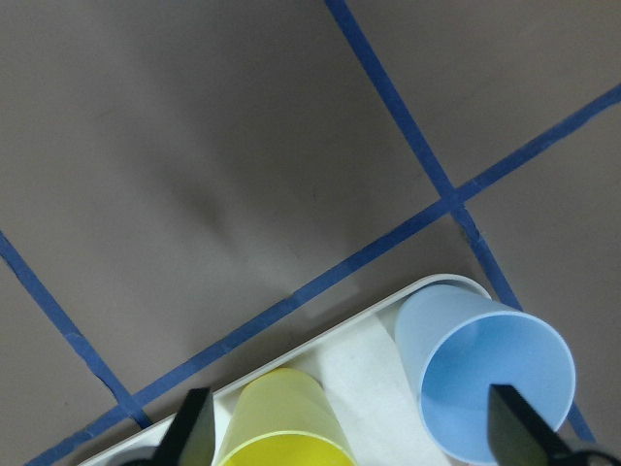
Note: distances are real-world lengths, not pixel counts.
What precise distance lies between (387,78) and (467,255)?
0.121 meters

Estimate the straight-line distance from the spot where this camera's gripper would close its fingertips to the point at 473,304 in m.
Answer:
0.100

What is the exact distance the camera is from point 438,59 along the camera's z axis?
26.6cm

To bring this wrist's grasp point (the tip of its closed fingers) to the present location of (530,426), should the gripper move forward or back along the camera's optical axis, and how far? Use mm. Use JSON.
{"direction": "back", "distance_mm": 42}

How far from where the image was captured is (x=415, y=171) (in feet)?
0.905

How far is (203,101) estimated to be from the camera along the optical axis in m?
0.258

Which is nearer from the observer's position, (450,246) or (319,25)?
(319,25)

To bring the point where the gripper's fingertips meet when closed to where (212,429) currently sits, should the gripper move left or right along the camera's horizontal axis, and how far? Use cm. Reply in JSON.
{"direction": "left", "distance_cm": 4.5}

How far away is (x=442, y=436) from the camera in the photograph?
224 millimetres

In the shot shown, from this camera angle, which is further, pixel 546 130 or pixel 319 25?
pixel 546 130

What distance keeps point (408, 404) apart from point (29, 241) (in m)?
0.255

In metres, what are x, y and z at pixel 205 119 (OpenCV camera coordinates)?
(-0.062, -0.066, 0.259)

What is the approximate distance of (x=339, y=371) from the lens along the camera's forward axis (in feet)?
0.952

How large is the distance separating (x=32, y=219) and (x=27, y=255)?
0.071 ft

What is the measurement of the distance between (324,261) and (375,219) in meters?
0.041

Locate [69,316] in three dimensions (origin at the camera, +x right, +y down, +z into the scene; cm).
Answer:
(-14.7, 4.9, 27.1)

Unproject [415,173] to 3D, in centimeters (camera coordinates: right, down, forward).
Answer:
(6.3, -3.8, 27.6)

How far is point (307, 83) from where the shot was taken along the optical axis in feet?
0.858

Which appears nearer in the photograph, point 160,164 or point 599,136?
point 160,164

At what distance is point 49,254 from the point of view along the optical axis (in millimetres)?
264

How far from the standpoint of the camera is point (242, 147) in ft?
0.866

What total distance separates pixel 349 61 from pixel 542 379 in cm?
20.1

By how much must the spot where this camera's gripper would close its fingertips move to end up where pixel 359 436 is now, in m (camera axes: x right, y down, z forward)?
(0.018, 0.076, 0.139)

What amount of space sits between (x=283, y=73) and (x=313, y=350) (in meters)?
0.170

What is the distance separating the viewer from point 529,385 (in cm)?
23.6
